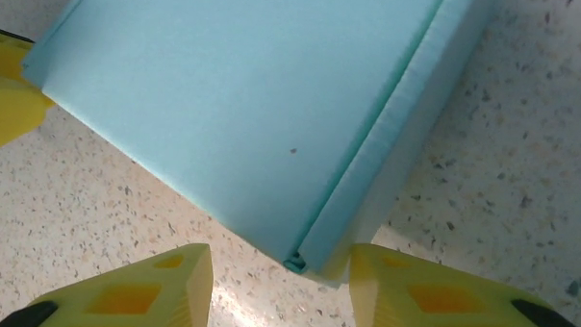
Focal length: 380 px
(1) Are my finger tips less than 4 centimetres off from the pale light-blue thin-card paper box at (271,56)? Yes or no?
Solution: no
